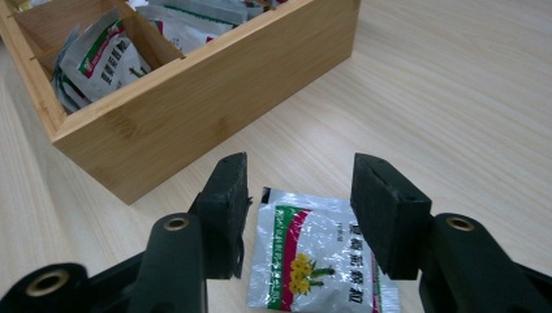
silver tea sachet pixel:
(313, 260)
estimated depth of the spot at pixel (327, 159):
8.1 inches
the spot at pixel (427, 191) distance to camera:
7.3 inches
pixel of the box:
(195, 98)
